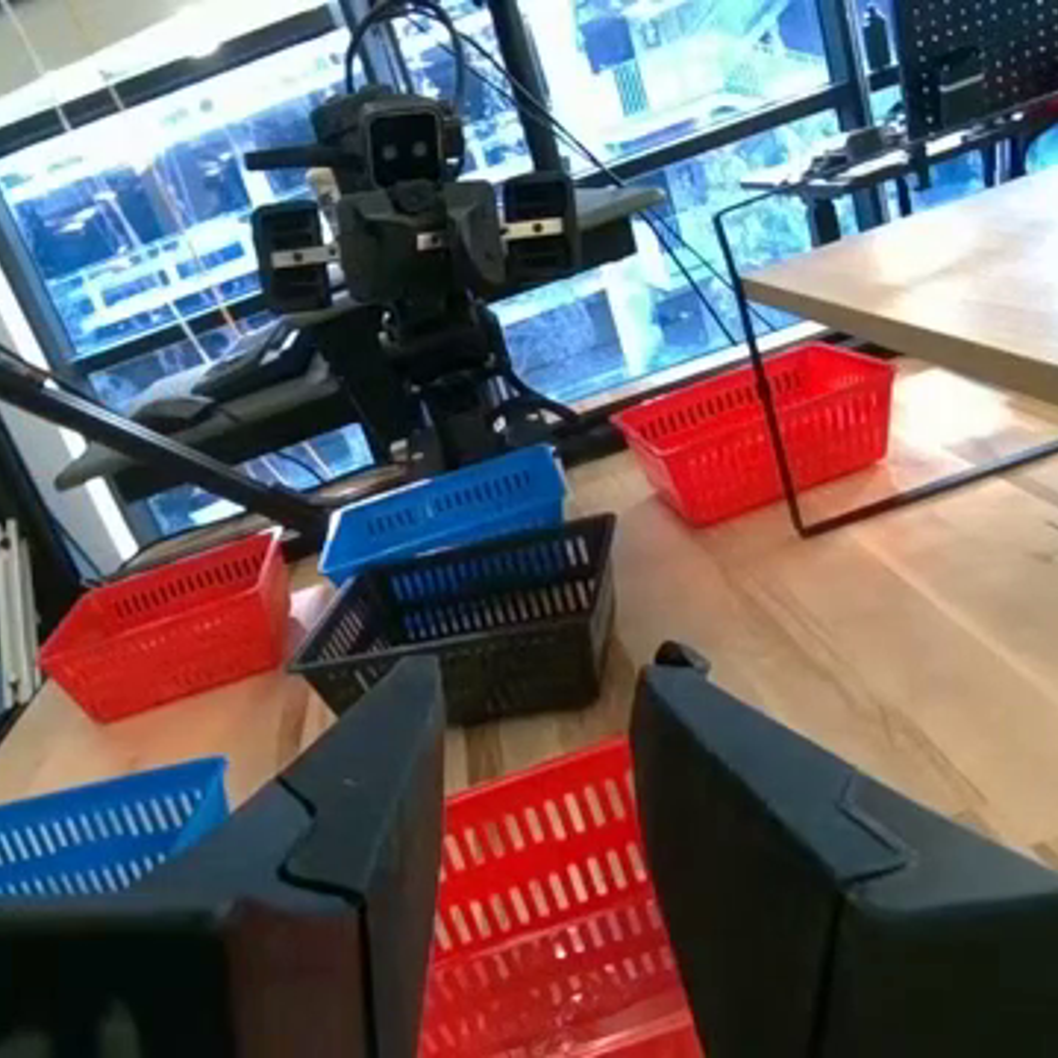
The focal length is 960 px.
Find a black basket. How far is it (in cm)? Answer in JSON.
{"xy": [542, 571], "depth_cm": 52.4}
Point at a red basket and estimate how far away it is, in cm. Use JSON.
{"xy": [171, 633], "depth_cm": 59.1}
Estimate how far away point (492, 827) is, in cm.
31.6
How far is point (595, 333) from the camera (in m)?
3.011
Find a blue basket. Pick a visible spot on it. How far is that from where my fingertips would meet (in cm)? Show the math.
Where the fingertips would meet: at (542, 694), depth ≈ 10.9 cm
Blue basket: at (465, 504), depth ≈ 63.2 cm
Ahead = object depth − fingertip depth = 63.2 − 10.9 = 52.3 cm
Right of the fingertips ≈ 0.0 cm
Down from the fingertips ≈ -3.7 cm
Straight-line distance = √(ahead² + right² + down²) = √(52.3² + 0.0² + (-3.7)²) = 52.4 cm
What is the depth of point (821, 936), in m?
0.063
